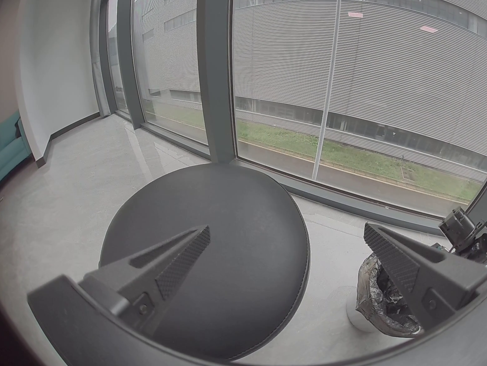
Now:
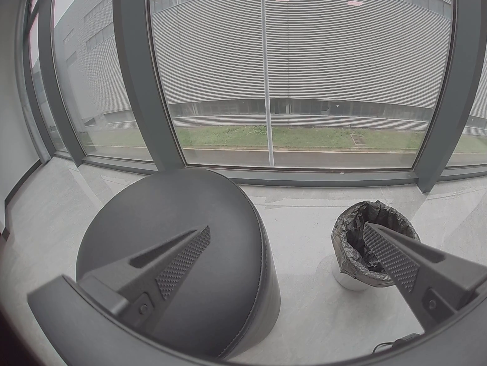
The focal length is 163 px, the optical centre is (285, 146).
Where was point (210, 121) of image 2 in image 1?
[265, 120]
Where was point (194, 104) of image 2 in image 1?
[254, 101]
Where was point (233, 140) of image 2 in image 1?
[282, 144]
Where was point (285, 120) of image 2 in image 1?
[337, 136]
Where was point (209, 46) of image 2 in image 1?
[278, 49]
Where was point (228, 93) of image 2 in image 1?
[288, 98]
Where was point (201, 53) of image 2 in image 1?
[270, 55]
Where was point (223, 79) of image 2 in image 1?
[286, 83]
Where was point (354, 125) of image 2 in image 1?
[407, 157]
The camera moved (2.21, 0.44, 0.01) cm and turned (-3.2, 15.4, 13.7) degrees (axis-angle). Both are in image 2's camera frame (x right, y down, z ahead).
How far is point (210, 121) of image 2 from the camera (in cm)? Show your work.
Match in image 1: (265, 120)
Lens distortion: small
Without the rotation = (265, 120) rotated by (3.2, -15.4, -13.7) degrees = (210, 120)
Disparity in y = 120 - 121 = -1 px, too small to triangulate
Depth ≈ 76.8 cm
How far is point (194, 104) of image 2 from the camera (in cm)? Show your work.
Match in image 1: (254, 101)
Lens distortion: too large to triangulate
Depth ≈ 72.4 cm
